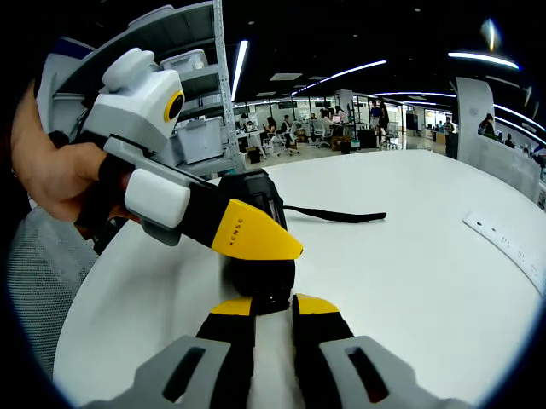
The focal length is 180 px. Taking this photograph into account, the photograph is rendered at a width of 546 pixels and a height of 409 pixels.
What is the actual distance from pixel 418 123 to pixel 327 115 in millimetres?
3310

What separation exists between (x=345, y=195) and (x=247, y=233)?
0.759 feet

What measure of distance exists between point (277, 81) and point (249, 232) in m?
6.347

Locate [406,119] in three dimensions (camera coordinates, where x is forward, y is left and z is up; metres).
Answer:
(4.412, -4.509, 3.155)

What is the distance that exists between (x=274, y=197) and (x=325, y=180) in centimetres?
25.1

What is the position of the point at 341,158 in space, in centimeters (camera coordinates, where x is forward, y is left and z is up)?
(51.1, -20.2, 16.2)

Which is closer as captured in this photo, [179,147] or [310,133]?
[179,147]

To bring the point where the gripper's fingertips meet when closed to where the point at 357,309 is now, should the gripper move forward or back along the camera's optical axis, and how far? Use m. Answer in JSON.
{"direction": "back", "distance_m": 0.020}

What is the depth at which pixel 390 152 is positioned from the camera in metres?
0.570

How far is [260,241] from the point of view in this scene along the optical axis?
0.283ft

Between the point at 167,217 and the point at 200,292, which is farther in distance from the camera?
the point at 200,292

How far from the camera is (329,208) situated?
244 mm

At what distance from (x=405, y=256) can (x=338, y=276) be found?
7.4cm

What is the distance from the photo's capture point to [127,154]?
0.218 feet

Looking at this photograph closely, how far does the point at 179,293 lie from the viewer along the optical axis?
139 mm

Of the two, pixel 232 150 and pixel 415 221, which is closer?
pixel 415 221

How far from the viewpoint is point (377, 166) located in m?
0.401

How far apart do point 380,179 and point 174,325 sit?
1.304 ft

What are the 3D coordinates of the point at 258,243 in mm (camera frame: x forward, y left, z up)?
(86, 9, -16)

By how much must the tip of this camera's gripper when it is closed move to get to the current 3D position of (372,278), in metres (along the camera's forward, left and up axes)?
(0.002, -0.076, 0.006)

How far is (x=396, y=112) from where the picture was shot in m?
4.519

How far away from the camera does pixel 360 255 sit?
0.508 feet

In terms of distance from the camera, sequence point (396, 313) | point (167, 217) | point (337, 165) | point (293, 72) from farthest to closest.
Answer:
point (293, 72) > point (337, 165) > point (396, 313) > point (167, 217)

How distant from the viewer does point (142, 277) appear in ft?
0.518

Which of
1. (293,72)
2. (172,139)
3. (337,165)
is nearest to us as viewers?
(337,165)

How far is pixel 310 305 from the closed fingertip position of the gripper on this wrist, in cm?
4.2

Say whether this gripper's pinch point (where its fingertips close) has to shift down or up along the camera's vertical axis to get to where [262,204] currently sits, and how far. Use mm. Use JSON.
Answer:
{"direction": "up", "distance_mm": 66}
